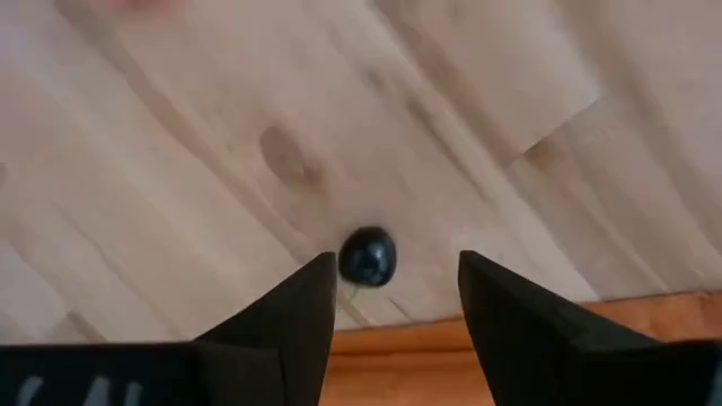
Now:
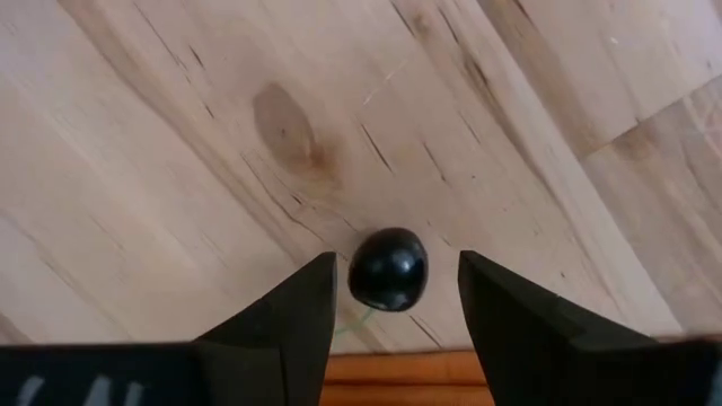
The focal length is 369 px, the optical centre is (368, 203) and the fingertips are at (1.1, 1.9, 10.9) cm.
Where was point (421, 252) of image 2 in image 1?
[390, 244]
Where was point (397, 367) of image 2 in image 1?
[381, 338]
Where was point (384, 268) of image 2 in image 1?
[363, 258]
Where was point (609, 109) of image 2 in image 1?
[519, 132]
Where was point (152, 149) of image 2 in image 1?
[188, 178]
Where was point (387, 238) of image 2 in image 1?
[364, 234]
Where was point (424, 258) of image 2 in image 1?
[393, 248]
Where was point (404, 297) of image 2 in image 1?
[380, 280]
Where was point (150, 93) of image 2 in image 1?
[186, 137]
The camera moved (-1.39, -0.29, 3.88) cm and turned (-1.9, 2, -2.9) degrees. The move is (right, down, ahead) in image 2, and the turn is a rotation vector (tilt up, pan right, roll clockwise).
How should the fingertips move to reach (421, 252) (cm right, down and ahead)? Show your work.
Same point in image 1: (390, 244)
Lens distortion: small
Without the rotation = (390, 244) rotated by (1.9, -2, 2.9) degrees = (375, 232)
Parallax in x = 375 − 421 = -46 px
Pixels from centre = 375 − 368 = 7 px
Depth = (focal length × move right − pixels from centre × move ahead) ÷ parallax = (369 × (-1.39) − 7 × 3.88) ÷ (-46) = (-512.91 − 27.16) ÷ (-46) = -540.07 ÷ (-46) = 11.7 cm
Right of the camera = (x − centre x) × depth ÷ focal length = (421 − 368) × 11.7 ÷ 369 = 1.7 cm
Down from the camera = (y − centre y) × depth ÷ focal length = (252 − 203) × 11.7 ÷ 369 = 1.6 cm
Offset = (right, down, depth) − fingertips = (1.7, 1.6, 11.7) − (1.1, 1.9, 10.9) = (0.6, -0.3, 0.8) cm
Between the fingers? maybe
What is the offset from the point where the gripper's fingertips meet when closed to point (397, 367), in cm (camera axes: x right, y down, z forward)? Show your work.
Same point in image 1: (381, 338)
Lens distortion: small
Without the rotation = (381, 338) rotated by (1.9, -2, 2.9) degrees = (362, 324)
Parallax in y = 324 − 367 = -43 px
Pixels from centre = 324 − 203 = 121 px
Depth = (focal length × move down − pixels from centre × move ahead) ÷ parallax = (369 × (-0.29) − 121 × 3.88) ÷ (-43) = (-107.01 − 469.48) ÷ (-43) = -576.49 ÷ (-43) = 13.4 cm
Right of the camera = (x − centre x) × depth ÷ focal length = (397 − 368) × 13.4 ÷ 369 = 1.1 cm
Down from the camera = (y − centre y) × depth ÷ focal length = (367 − 203) × 13.4 ÷ 369 = 6.0 cm
Offset = (right, down, depth) − fingertips = (1.1, 6.0, 13.4) − (1.1, 1.9, 10.9) = (0.0, 4.1, 2.5) cm
Between the fingers? no
